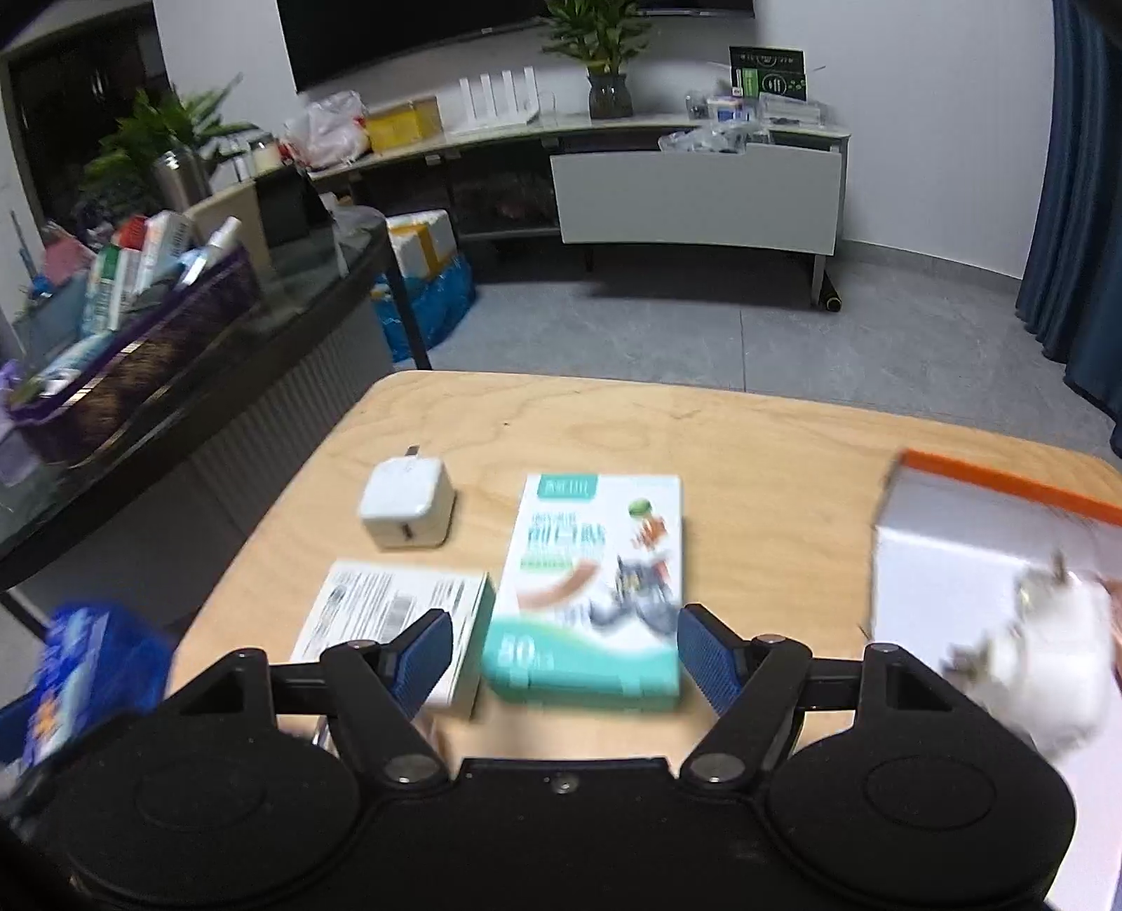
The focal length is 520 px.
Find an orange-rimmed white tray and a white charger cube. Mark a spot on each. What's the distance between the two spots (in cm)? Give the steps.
Orange-rimmed white tray: at (1003, 484), depth ≈ 17.5 cm
White charger cube: at (407, 509), depth ≈ 24.0 cm
Offset in the image plane ≈ 27.4 cm
Depth offset = 24.0 - 17.5 = 6.5 cm
Total distance = √(offset in the image plane² + depth offset²) = √(27.4² + 6.5²) = 28.2 cm
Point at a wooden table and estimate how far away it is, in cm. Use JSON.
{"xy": [737, 435], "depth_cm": 28.5}
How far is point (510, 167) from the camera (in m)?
1.106
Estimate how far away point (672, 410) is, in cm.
30.8
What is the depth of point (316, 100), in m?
1.255
